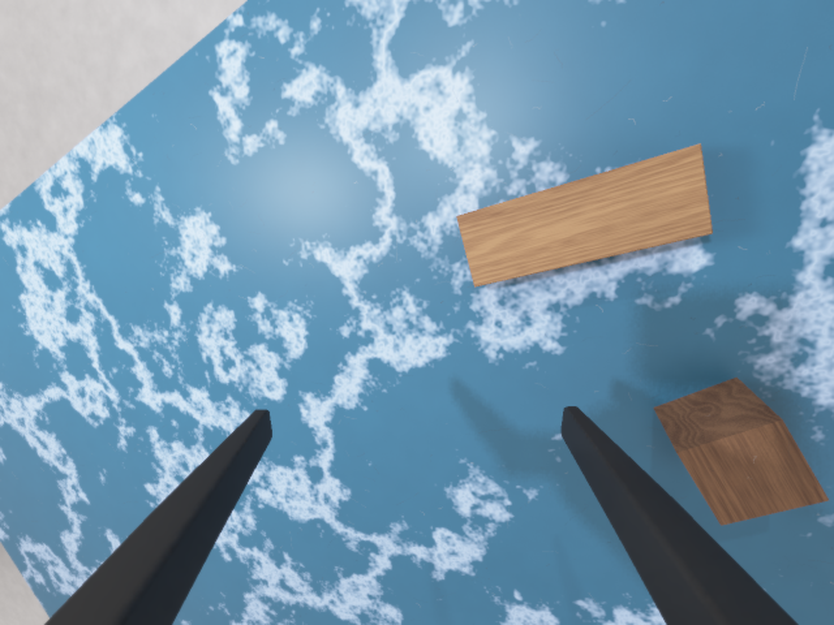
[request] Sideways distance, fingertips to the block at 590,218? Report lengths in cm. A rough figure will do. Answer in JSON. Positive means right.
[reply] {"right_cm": 9}
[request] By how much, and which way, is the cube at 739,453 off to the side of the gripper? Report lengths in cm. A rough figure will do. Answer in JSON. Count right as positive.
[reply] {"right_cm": 15}
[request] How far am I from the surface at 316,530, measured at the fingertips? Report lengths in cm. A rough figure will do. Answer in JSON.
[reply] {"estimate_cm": 30}
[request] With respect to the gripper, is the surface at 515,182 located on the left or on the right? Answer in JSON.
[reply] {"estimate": "right"}
